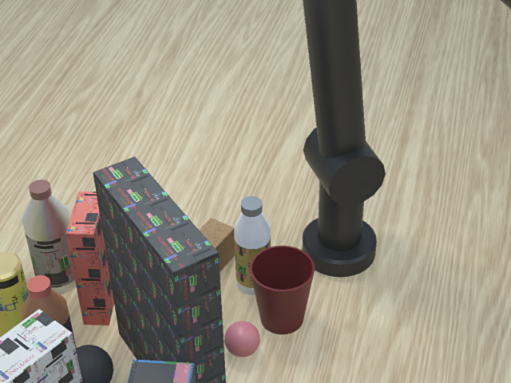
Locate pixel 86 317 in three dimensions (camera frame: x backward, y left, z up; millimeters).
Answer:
(-1377, 243, -182)

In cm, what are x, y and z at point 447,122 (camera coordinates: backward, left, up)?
(-174.9, -35.0, 12.6)

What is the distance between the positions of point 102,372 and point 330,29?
1.748 feet

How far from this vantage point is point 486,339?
4.446 feet

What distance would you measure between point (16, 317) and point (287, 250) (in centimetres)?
38.8

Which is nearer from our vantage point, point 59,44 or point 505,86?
point 505,86

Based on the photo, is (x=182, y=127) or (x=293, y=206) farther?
(x=182, y=127)

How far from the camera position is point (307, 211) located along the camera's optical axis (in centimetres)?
156.8

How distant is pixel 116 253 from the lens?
4.002ft

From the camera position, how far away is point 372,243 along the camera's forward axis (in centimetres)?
145.7

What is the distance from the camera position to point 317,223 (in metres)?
1.494

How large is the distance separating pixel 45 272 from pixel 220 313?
0.384 m

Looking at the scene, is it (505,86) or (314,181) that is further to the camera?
(505,86)

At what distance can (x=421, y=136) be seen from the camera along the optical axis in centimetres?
171.7

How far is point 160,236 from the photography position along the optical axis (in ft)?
3.568

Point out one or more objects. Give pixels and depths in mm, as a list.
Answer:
- bottle (49,237): 1361 mm
- can (11,291): 1299 mm

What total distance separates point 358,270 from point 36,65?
2.772ft

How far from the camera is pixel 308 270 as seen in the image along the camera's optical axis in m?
1.345
